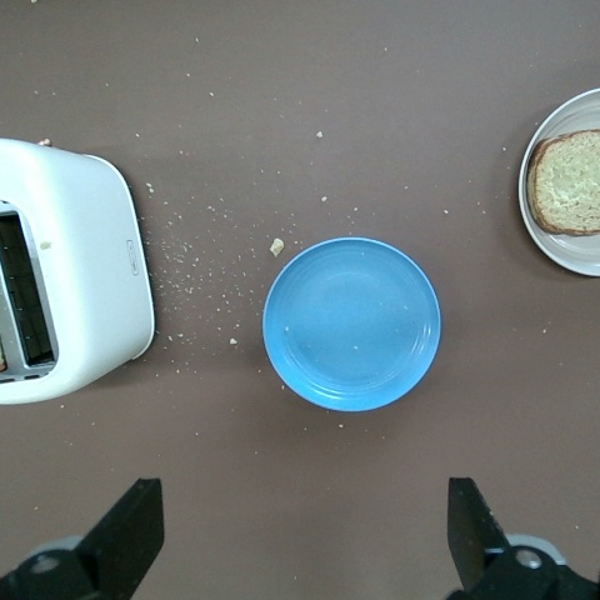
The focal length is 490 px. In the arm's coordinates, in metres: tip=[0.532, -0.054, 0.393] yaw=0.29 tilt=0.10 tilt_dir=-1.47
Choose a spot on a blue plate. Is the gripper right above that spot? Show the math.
Blue plate: at (351, 309)
Going straight down, the gripper lands at: (335, 294)
Gap right in the image ≈ 0.018 m
Gap up in the image ≈ -0.019 m
Image right, in the arm's axes = (cos(yaw), sin(yaw)) = (cos(0.29), sin(0.29)) = (0.958, 0.286)
Image up, in the arm's axes = (-sin(yaw), cos(yaw)) = (-0.286, 0.958)
Move = gap right × image right + gap up × image up = 0.018 × (0.958, 0.286) + (-0.019) × (-0.286, 0.958) = (0.023, -0.013) m
New position = tip + move = (0.532, -0.054) + (0.023, -0.013) = (0.555, -0.067) m
Distance to move = √(0.023² + (-0.013)²) = 0.026 m
Lined up (within 0.02 m)? 0.026 ≥ 0.02, so no
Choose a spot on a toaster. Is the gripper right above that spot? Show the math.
Toaster: at (49, 215)
Going straight down, the gripper lands at: (335, 294)
Gap right in the image ≈ -0.225 m
Gap up in the image ≈ 0.094 m
Image right, in the arm's axes = (cos(yaw), sin(yaw)) = (cos(0.29), sin(0.29)) = (0.958, 0.286)
Image up, in the arm's axes = (-sin(yaw), cos(yaw)) = (-0.286, 0.958)
Move = gap right × image right + gap up × image up = -0.225 × (0.958, 0.286) + 0.094 × (-0.286, 0.958) = (-0.242, 0.026) m
New position = tip + move = (0.532, -0.054) + (-0.242, 0.026) = (0.290, -0.028) m
Distance to move = √((-0.242)² + 0.026²) = 0.243 m
Lined up (within 0.02 m)? 0.243 ≥ 0.02, so no
